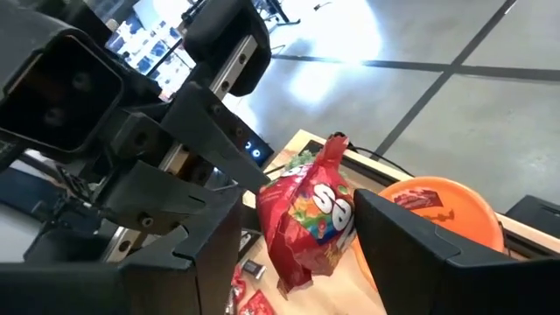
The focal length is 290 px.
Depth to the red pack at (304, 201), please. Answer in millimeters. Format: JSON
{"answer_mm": 102}
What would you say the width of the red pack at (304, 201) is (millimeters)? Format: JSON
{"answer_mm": 35}
